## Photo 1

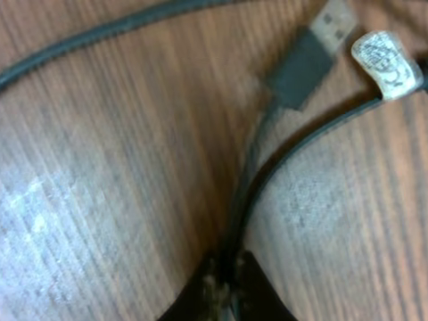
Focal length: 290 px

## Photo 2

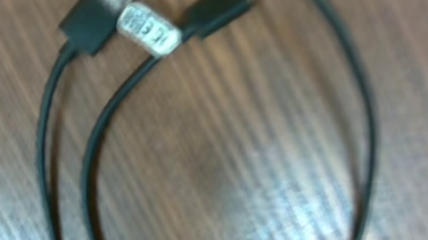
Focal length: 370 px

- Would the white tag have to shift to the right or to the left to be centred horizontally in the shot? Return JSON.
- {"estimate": "right"}
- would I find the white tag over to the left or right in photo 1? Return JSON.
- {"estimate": "right"}
